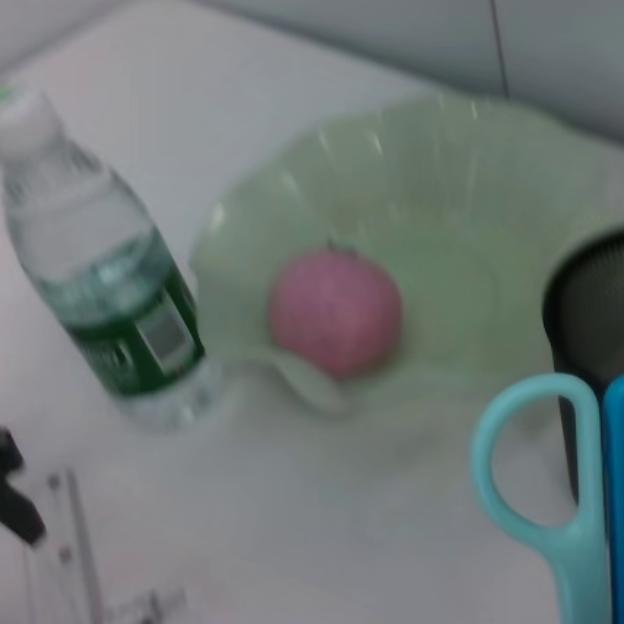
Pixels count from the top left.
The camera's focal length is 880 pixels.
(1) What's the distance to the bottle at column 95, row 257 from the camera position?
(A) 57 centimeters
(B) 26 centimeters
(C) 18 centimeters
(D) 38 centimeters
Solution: D
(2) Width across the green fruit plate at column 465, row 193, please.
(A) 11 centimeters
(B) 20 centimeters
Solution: B
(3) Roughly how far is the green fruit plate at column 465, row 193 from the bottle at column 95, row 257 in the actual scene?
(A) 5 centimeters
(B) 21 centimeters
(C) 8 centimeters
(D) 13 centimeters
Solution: B
